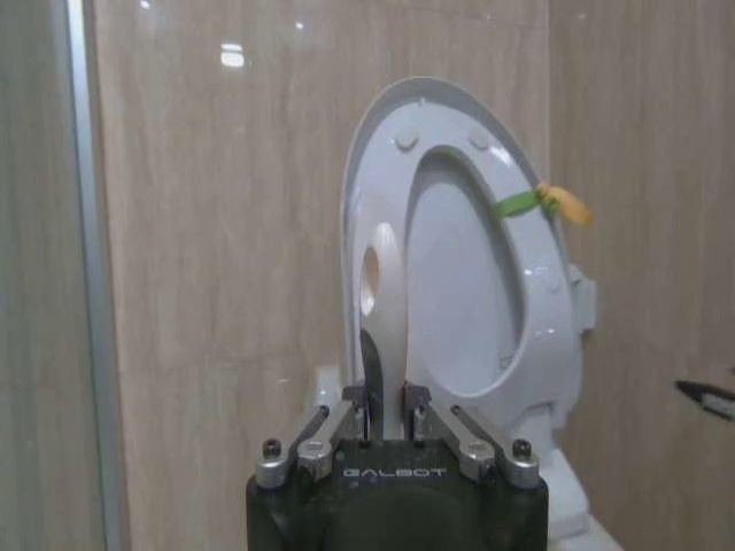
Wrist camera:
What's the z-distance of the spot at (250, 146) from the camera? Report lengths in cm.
Depth: 81.9 cm.
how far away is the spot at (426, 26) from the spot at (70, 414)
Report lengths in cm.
It comes to 98.0 cm.
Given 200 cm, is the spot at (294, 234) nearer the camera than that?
Yes.
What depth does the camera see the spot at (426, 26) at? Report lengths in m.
Close to 0.925 m.
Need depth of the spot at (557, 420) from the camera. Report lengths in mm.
The camera is 624 mm from the spot at (557, 420).
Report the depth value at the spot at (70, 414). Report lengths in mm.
Its depth is about 675 mm.
